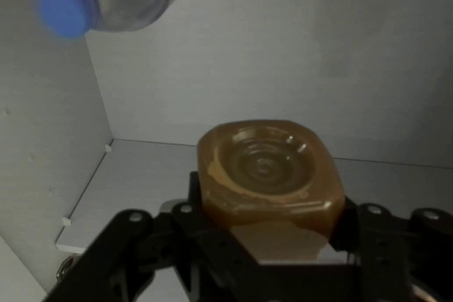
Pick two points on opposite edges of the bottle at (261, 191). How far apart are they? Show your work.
True size ≈ 5.5 cm
Edges: (201, 194), (342, 187)
Apparent size = sqrt((342 - 201)^2 + (194 - 187)^2) = 141 px
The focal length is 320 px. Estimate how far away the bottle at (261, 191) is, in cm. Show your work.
Depth = focal length * true size / apparent size = 320 * 5.5 / 141 = 12.5 cm
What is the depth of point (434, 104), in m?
0.456
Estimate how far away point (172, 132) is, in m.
0.571
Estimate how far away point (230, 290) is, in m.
0.075
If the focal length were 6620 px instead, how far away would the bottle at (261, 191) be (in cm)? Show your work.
Depth = focal length * true size / apparent size = 6620 * 5.5 / 141 = 258.2 cm
